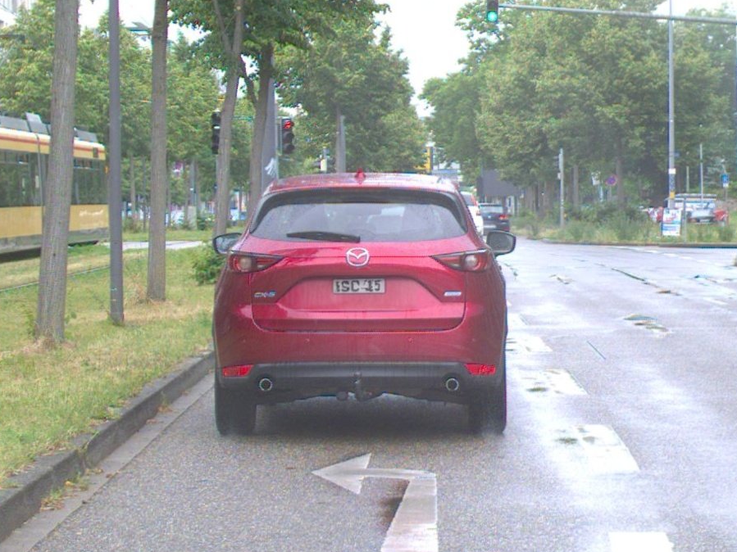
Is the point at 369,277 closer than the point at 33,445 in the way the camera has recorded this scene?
No

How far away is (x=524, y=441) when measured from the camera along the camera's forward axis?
17.1 metres

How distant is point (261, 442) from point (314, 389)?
25.9 inches

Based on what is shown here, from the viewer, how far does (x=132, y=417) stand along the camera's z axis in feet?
56.5

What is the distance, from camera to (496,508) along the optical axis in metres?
13.9

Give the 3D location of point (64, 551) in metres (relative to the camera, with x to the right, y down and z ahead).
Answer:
(-1.32, 1.19, 12.23)

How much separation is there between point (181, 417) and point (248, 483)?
4.39 metres

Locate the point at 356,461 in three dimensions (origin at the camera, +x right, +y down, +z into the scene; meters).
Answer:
(-0.07, 1.07, 16.25)

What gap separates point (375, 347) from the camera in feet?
54.0

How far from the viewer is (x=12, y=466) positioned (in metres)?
14.0

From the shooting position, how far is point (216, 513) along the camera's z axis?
45.0 feet

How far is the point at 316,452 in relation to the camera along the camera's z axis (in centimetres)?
1691

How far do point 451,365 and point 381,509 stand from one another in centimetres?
287

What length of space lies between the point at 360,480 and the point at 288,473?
618 mm

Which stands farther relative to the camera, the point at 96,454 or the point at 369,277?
the point at 369,277

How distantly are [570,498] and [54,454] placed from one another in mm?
2694

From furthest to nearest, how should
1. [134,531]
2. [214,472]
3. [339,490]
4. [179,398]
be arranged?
1. [179,398]
2. [214,472]
3. [339,490]
4. [134,531]

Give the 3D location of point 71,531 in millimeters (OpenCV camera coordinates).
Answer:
(-1356, 1164, 12920)

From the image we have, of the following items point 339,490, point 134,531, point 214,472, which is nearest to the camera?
point 134,531

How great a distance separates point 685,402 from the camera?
2050 cm

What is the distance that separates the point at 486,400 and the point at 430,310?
85 centimetres

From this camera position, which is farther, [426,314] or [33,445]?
[426,314]

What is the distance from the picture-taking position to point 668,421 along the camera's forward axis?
62.1ft
